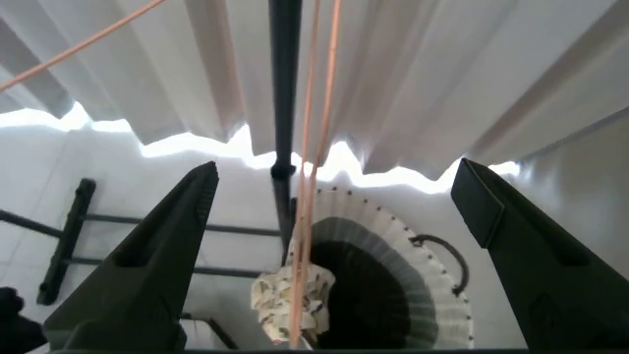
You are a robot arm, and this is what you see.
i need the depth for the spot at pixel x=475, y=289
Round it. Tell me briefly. Looking through the camera, the spot at pixel x=475, y=289 is about 110 cm away.
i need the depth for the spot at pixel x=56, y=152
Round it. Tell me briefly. Looking through the camera, the spot at pixel x=56, y=152 is about 113 cm away.
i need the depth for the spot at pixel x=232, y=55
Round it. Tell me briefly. Looking through the camera, the spot at pixel x=232, y=55 is about 76 cm away.
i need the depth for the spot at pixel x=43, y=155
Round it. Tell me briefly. Looking through the camera, the spot at pixel x=43, y=155 is about 113 cm away.
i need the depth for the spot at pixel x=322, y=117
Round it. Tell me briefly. Looking through the camera, the spot at pixel x=322, y=117 is about 84 cm away.
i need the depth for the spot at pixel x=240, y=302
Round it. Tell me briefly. Looking through the camera, the spot at pixel x=240, y=302 is about 103 cm away.
